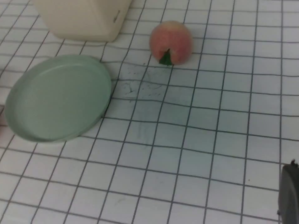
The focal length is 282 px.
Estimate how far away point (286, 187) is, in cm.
9.7
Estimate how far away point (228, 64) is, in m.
0.512
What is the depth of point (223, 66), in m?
0.510
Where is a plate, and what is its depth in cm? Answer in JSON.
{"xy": [58, 97], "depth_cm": 51.4}
